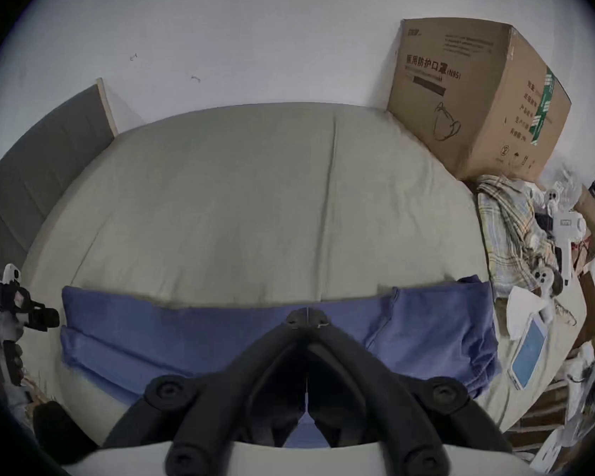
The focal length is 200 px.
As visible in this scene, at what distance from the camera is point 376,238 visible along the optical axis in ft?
1.00

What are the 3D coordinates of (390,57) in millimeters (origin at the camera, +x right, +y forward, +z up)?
(413, 587, 813)

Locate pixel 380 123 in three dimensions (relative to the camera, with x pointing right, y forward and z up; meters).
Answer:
(0.312, 0.636, 0.433)

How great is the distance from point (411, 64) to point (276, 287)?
933 millimetres

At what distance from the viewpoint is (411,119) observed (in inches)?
24.30

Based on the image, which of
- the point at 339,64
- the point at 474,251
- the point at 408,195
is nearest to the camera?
the point at 474,251

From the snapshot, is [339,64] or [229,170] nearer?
[229,170]

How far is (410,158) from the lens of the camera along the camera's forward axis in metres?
0.48

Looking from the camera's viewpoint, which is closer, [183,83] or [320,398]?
[320,398]

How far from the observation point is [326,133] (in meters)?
0.54

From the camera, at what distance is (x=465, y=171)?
415 mm

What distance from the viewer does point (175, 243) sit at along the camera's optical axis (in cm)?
29.4

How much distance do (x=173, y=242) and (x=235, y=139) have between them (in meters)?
0.37

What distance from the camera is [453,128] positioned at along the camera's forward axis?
16.24 inches

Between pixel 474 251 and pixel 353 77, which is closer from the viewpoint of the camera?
pixel 474 251

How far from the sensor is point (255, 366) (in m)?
0.06

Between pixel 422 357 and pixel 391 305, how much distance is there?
0.09 meters

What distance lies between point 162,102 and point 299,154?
2.834 ft

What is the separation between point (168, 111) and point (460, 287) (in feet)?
4.14

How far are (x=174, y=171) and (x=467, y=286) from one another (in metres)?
0.65

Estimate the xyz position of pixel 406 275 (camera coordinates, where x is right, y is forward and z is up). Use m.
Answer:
(0.159, 0.264, -0.057)

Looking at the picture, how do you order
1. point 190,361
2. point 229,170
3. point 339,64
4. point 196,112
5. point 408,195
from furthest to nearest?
1. point 196,112
2. point 339,64
3. point 229,170
4. point 408,195
5. point 190,361

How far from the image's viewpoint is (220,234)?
0.31 metres
